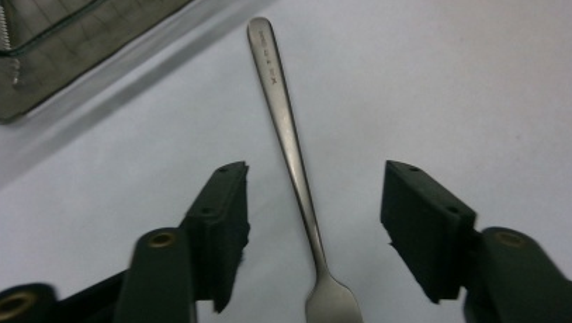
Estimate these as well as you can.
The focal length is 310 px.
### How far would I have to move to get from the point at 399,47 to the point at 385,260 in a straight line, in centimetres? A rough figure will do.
approximately 10 centimetres

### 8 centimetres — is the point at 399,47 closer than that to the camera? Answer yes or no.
no

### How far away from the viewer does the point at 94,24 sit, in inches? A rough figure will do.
approximately 5 inches

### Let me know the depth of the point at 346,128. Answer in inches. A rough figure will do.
approximately 6 inches

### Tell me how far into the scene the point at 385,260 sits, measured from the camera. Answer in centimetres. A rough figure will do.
approximately 14 centimetres

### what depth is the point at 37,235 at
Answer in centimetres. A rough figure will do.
approximately 14 centimetres

